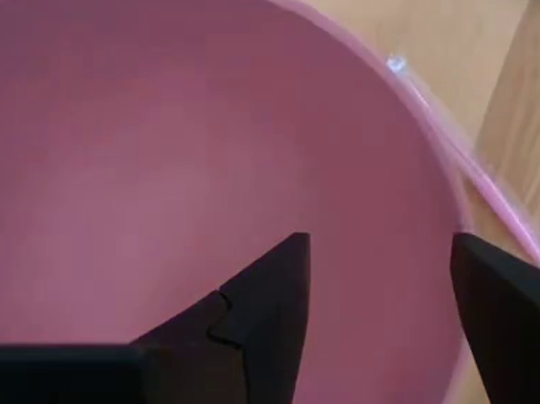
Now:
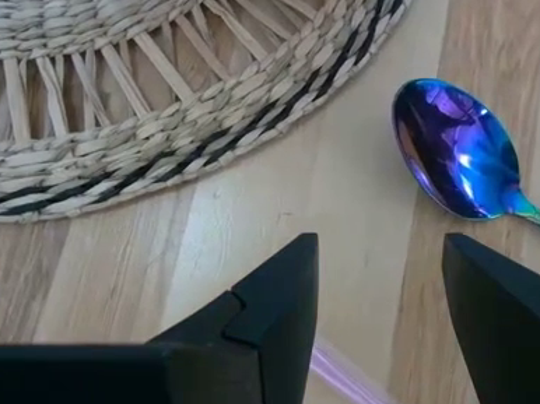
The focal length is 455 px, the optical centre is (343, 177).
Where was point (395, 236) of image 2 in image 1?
[509, 9]
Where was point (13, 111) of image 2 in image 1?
out of view
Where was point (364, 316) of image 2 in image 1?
[467, 79]
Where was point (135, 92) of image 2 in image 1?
out of view
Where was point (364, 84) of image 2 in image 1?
out of view
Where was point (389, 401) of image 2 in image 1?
[475, 159]
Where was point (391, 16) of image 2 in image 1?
out of view
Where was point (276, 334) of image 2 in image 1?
on the gripper
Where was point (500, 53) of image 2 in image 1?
out of view
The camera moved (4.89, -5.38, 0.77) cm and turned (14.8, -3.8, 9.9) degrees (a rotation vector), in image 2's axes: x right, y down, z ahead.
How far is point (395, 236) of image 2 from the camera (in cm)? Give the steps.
Match in image 1: (509, 9)
Lens distortion: small
With the camera's turn undone = (509, 9) rotated by (-14.8, 3.8, -9.9) degrees = (511, 104)
Shift in y = 104 − 236 = -132 px
Pixels from centre = 104 − 177 = -73 px
Depth = (focal length × move down − pixels from centre × move ahead) / shift = (455 × (-5.38) − (-73) × 0.77) / (-132) = (-2447.9 − (-56.21)) / (-132) = -2391.69 / (-132) = 18.1 cm
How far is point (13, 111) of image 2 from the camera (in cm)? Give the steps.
Match in image 1: out of view, so can't triangulate
Depth ≈ 17.0 cm
